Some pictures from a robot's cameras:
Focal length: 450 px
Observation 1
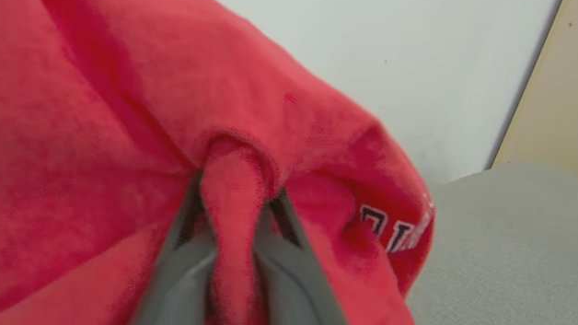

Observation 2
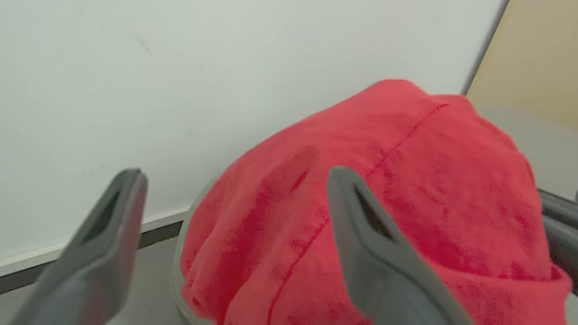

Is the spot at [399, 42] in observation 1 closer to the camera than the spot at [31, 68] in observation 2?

Nope.

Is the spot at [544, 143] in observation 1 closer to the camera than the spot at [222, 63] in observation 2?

Nope.

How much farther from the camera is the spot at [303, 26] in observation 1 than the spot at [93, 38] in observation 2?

203 millimetres.

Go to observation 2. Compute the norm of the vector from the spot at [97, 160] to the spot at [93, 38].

205 millimetres.

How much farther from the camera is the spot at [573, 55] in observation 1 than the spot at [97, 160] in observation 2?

599 millimetres.

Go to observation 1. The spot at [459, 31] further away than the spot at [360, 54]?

Yep.

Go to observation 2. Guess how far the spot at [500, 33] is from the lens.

1455 millimetres.

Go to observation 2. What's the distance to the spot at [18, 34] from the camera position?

528 millimetres.

